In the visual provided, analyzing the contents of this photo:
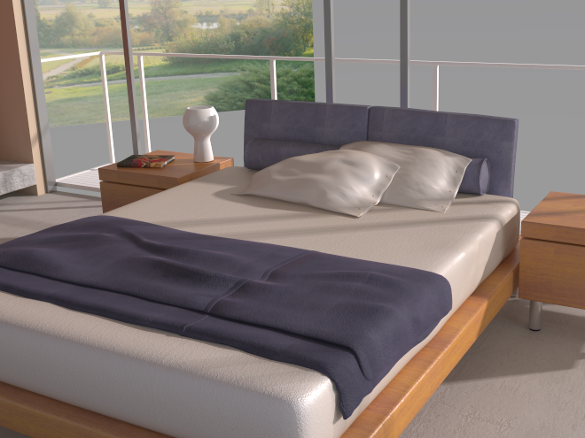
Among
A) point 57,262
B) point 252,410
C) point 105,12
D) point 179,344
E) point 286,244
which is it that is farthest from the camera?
point 105,12

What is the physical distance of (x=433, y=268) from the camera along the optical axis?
121 inches

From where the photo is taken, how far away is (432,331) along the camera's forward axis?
2.89 m

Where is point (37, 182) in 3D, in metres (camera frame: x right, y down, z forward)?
(-2.07, -0.30, 6.50)

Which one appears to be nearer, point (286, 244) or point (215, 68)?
point (286, 244)

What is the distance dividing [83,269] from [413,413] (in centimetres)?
138

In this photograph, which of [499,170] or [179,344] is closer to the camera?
[179,344]

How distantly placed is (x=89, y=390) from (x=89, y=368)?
0.27 feet

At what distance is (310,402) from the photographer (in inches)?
87.4

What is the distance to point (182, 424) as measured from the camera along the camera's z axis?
7.87 feet

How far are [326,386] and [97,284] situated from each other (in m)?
1.10

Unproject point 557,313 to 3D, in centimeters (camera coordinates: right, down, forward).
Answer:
(134, 48, 393)

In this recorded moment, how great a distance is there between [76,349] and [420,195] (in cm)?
191

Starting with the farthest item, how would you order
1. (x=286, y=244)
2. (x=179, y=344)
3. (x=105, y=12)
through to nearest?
(x=105, y=12), (x=286, y=244), (x=179, y=344)

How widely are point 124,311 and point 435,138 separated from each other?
213 centimetres

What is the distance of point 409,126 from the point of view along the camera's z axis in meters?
4.27

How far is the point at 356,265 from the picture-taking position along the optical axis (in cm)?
304

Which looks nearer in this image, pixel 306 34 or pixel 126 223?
pixel 126 223

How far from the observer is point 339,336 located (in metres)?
2.45

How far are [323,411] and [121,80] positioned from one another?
21875mm

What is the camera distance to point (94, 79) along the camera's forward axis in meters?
22.8

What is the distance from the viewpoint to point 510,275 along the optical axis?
12.0 ft

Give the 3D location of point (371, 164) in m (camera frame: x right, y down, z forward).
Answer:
(0.40, -0.28, 3.97)
